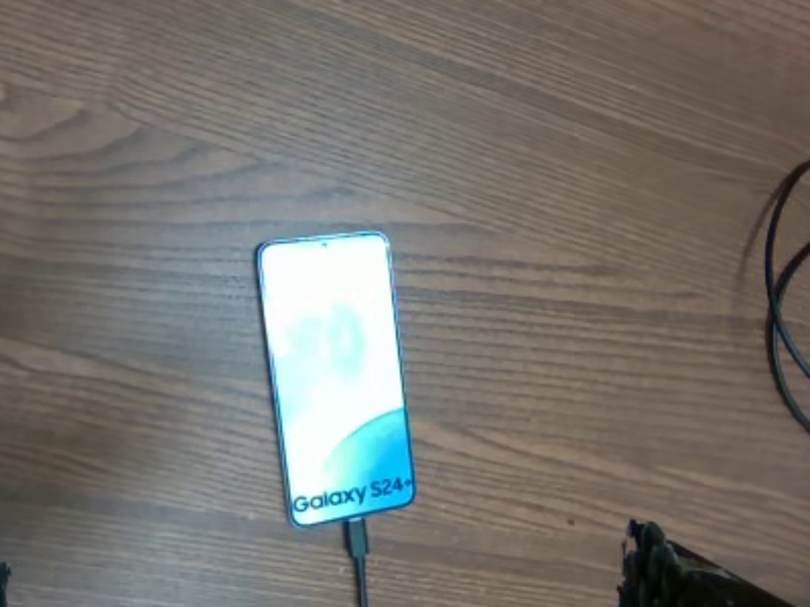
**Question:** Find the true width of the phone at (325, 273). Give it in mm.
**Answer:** 74

